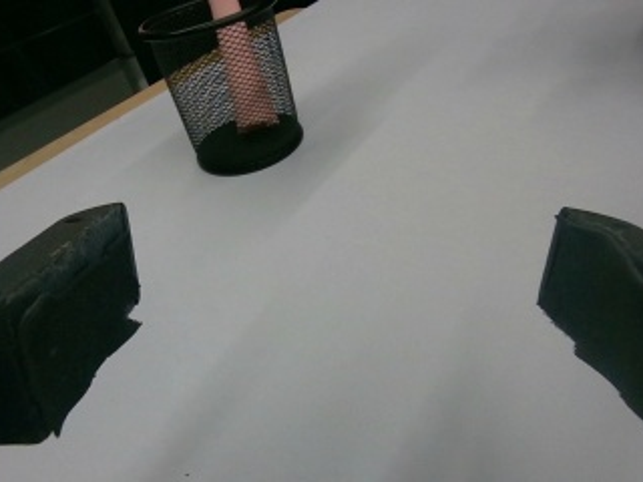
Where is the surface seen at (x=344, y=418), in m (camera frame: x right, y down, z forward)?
(0.008, 0.065, 0.160)

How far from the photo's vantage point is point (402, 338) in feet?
0.596

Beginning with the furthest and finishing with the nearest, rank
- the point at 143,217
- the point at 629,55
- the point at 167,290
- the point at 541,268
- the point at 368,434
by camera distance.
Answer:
the point at 629,55 → the point at 143,217 → the point at 167,290 → the point at 541,268 → the point at 368,434

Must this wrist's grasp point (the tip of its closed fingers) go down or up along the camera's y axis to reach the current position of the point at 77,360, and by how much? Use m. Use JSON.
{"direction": "down", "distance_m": 0.019}

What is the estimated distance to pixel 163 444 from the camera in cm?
16.4

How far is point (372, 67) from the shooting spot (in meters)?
0.411

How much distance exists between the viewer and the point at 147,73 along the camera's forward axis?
70.36 inches

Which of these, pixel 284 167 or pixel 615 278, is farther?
pixel 284 167

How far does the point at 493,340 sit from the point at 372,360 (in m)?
0.048

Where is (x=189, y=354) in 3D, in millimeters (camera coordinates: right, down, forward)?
(-60, 51, 195)

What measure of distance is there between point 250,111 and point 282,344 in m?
0.164

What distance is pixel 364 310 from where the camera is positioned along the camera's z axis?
0.196m

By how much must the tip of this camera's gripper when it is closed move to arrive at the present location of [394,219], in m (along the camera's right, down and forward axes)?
(0.033, -0.013, 0.127)

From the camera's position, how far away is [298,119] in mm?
356

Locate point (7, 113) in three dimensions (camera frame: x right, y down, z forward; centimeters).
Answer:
(-111.5, -45.2, 149.7)

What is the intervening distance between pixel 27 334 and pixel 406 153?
0.839ft

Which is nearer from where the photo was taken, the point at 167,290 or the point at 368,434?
the point at 368,434

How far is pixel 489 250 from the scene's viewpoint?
0.689 feet

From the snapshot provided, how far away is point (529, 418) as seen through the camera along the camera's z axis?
148 millimetres

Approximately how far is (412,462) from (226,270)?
13.5 cm

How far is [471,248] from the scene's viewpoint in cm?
21.3

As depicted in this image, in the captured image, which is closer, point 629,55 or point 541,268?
point 541,268

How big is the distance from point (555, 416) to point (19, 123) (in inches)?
72.40

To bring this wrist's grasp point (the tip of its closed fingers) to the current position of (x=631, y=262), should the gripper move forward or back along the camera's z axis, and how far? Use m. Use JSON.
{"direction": "back", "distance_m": 0.040}

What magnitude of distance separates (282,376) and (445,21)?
44.1 centimetres

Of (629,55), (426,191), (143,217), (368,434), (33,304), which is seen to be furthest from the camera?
(629,55)

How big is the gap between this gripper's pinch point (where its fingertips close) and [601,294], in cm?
5.5
